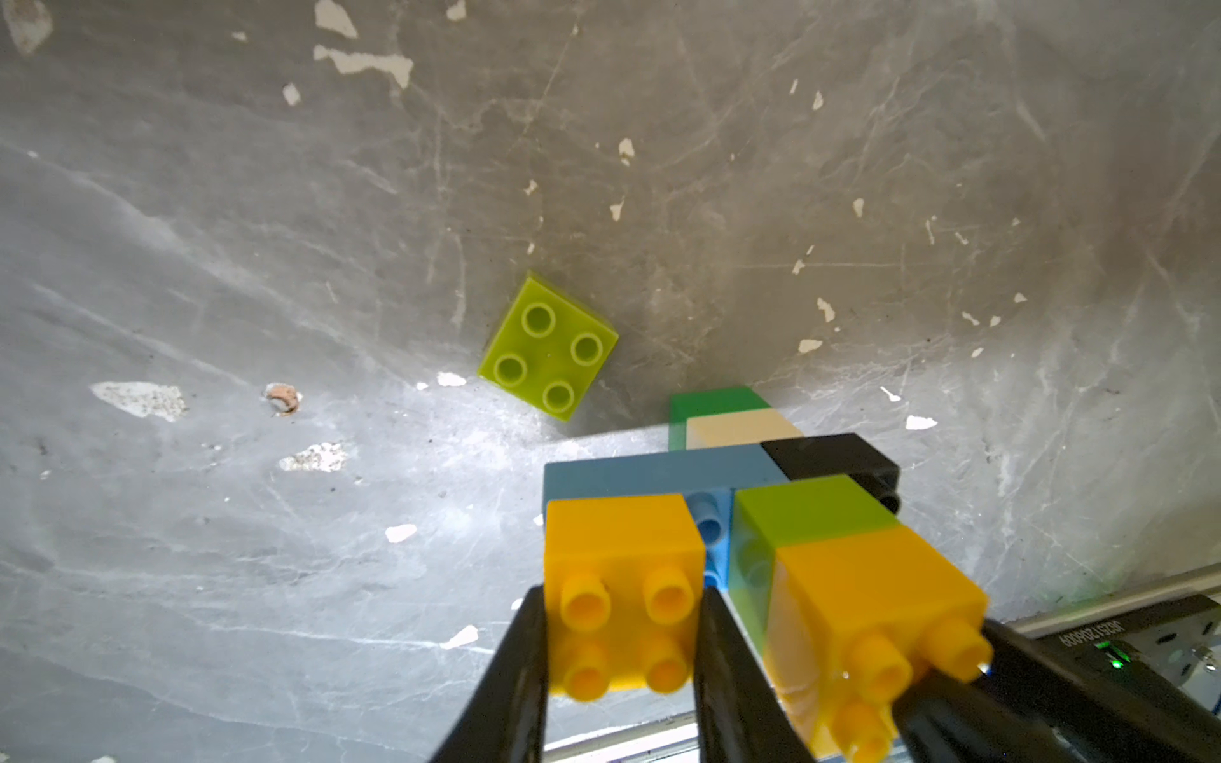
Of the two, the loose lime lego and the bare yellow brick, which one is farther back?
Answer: Between the loose lime lego and the bare yellow brick, the more distant from the lens is the loose lime lego.
